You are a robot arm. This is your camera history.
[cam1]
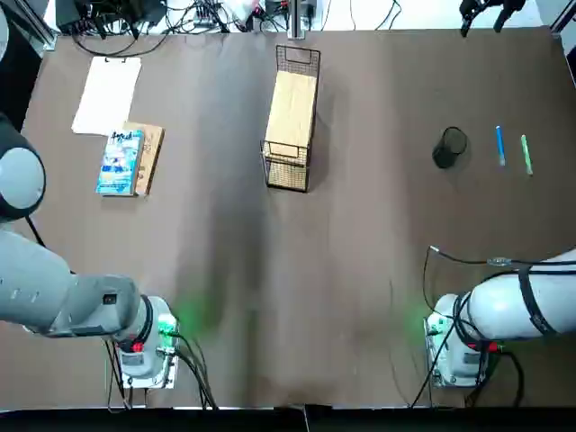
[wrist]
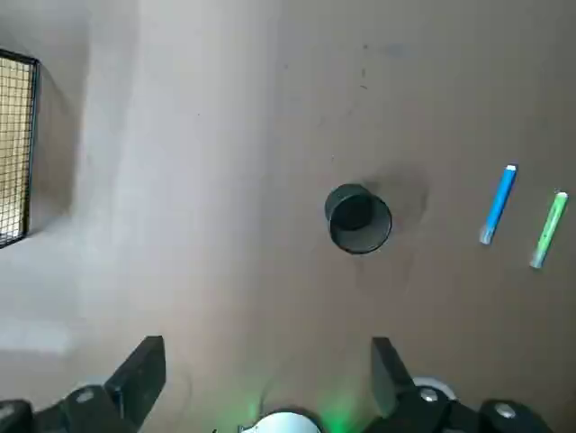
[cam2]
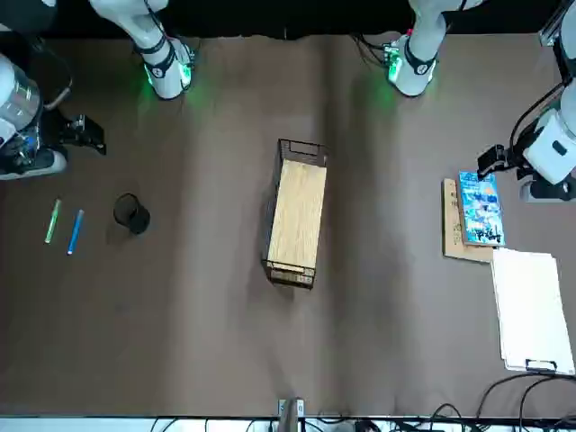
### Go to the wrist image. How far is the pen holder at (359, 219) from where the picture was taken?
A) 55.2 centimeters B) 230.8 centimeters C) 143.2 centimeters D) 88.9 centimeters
A

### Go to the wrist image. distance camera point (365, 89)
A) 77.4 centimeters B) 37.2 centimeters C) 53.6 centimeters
C

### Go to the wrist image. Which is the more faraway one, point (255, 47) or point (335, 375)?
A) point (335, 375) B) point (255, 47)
A

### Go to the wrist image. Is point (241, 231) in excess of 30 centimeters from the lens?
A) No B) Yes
B

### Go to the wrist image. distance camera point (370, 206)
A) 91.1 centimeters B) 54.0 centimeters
B

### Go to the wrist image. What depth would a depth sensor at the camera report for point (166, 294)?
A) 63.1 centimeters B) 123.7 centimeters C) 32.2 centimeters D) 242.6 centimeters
A

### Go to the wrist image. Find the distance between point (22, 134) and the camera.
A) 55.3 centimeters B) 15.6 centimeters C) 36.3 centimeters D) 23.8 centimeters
A

